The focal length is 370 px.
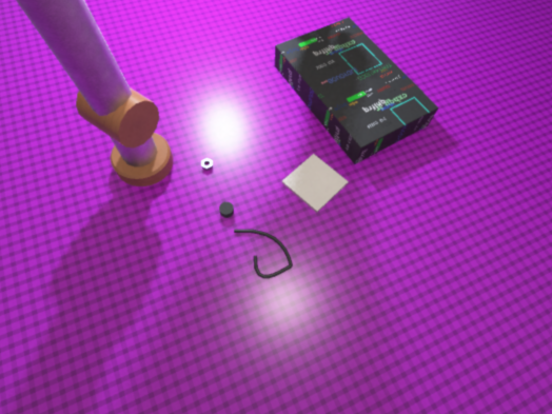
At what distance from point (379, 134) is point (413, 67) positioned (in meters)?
0.276

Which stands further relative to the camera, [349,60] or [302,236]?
[349,60]

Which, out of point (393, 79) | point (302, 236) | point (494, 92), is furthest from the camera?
point (494, 92)

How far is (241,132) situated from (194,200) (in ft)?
0.575

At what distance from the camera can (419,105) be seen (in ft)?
2.391

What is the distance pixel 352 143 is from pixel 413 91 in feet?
0.595

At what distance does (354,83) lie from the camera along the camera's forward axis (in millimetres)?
749

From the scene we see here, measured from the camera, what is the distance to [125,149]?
2.044 feet

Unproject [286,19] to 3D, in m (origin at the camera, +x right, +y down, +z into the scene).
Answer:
(0.025, -0.455, 0.916)

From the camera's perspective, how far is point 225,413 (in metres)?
0.529

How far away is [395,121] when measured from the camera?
708mm

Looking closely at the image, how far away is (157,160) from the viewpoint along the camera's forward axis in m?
0.678

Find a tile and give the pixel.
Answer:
(315,182)

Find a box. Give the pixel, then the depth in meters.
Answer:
[353, 89], 0.743 meters

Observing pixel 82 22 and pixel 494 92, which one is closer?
pixel 82 22

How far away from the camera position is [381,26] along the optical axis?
91.7 centimetres

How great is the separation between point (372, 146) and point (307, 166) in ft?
0.423

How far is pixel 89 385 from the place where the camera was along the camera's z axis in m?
0.542

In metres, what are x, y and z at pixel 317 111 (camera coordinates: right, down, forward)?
(0.085, -0.195, 0.760)
